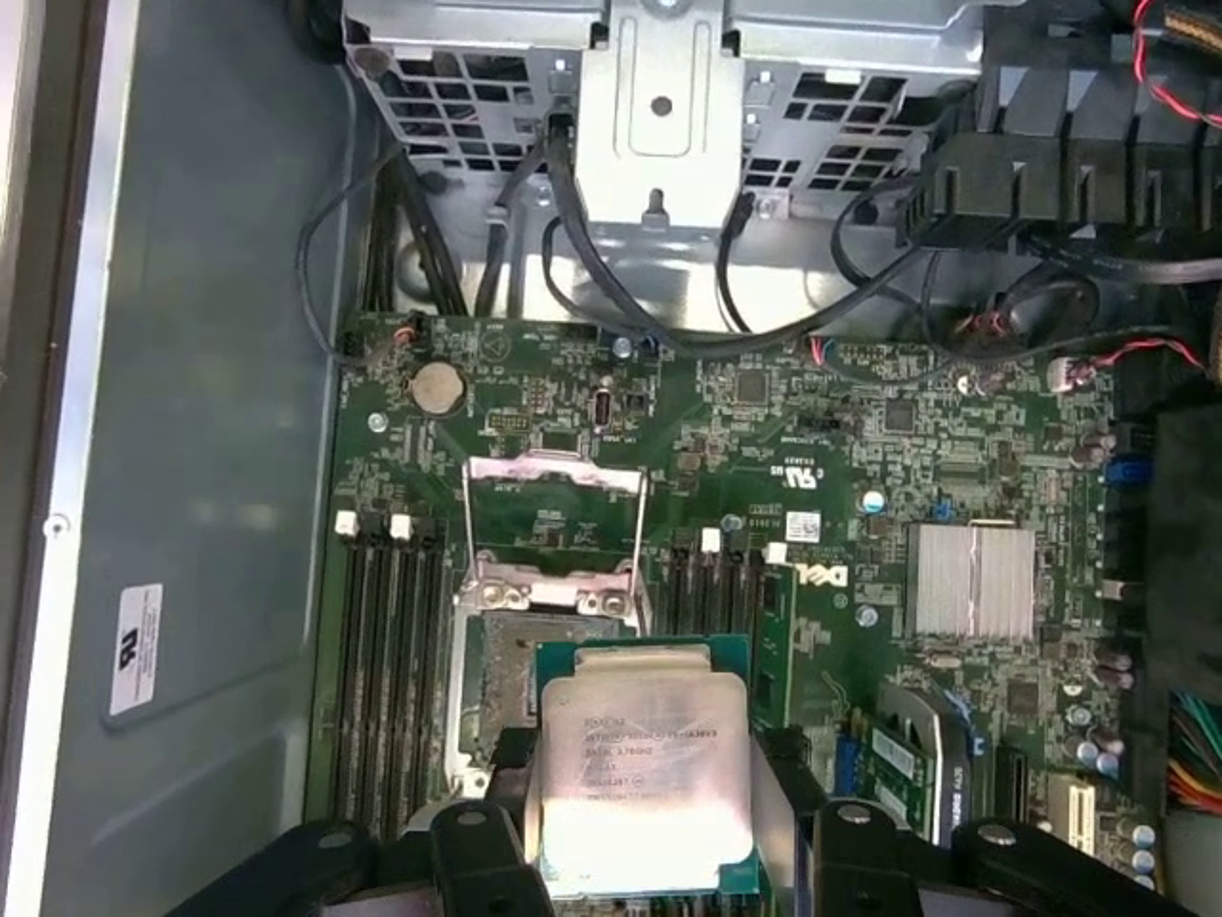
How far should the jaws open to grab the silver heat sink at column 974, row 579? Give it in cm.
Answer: 4.7 cm.
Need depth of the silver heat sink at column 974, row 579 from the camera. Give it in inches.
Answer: 11.1 in.
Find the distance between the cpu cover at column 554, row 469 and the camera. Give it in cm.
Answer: 25.6 cm.
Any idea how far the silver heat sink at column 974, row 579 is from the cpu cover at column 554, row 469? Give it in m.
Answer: 0.163 m.
